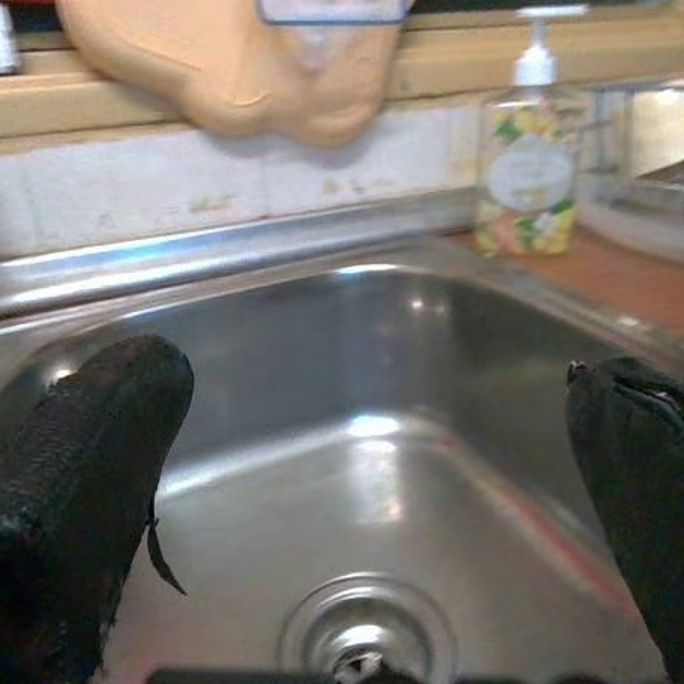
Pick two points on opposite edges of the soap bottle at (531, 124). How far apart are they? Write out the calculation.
Actual span ≈ 17.9 cm
Opposite edges: (520, 252), (543, 8)
Span in the image = √((543 - 520)² + (252 - 8)²) = 245 px
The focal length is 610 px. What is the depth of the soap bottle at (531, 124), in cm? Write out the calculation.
Distance = focal length × actual span / span in the image = 610 × 17.9 / 245 = 44.6 cm
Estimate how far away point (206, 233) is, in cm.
50.2
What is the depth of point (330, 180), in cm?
54.1
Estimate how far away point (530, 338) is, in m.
0.409
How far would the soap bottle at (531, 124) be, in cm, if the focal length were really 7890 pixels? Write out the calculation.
Distance = focal length × actual span / span in the image = 7890 × 17.9 / 245 = 576.5 cm
